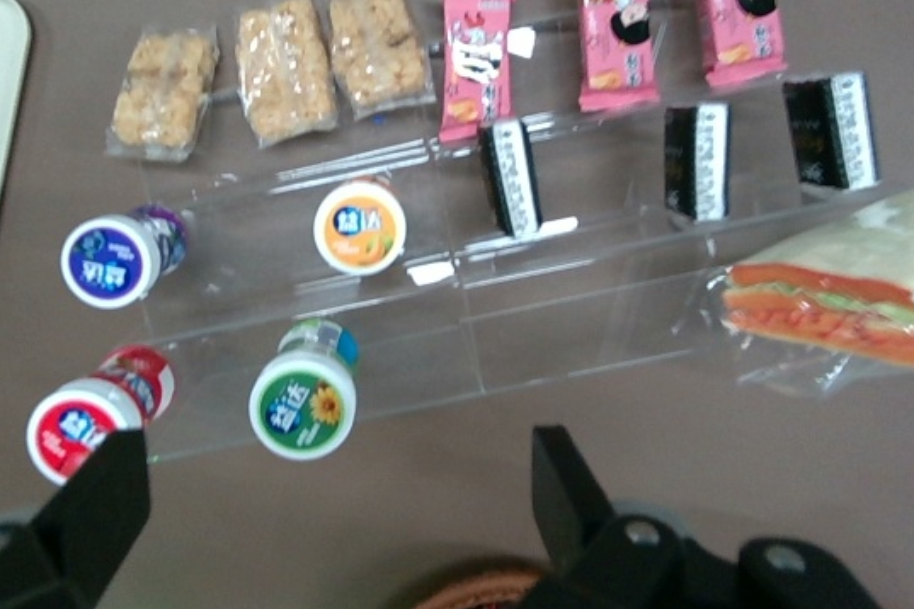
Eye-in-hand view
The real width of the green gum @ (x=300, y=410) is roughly 5.4 centimeters.
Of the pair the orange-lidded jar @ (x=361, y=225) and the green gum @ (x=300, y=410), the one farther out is the orange-lidded jar.
